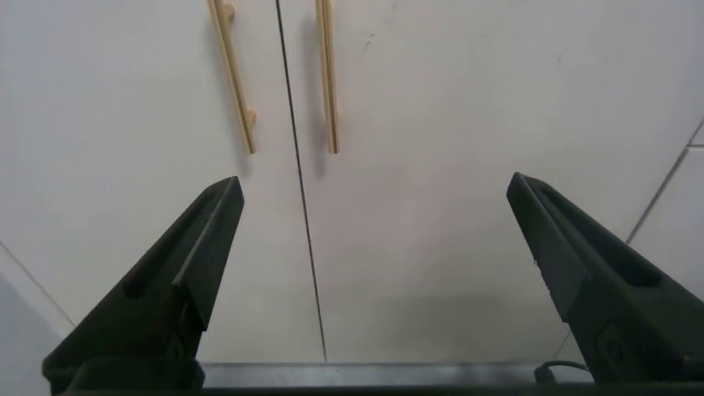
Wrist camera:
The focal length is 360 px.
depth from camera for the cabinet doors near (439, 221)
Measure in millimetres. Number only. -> 413
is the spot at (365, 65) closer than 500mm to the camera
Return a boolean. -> True
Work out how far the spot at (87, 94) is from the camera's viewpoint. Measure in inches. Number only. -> 12.0
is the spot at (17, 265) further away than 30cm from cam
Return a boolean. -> True
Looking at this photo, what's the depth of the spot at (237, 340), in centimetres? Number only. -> 58.1
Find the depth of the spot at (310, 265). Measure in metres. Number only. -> 0.461
